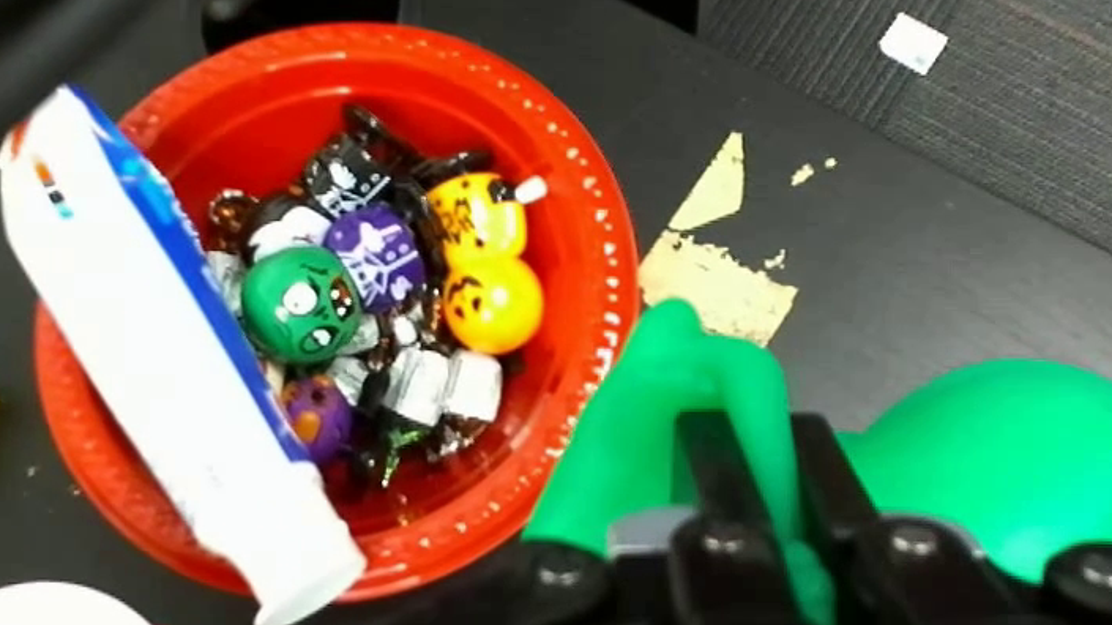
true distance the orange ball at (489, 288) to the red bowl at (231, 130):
9.9 centimetres
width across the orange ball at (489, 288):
2.9 centimetres
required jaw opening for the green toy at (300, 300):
3.2 centimetres
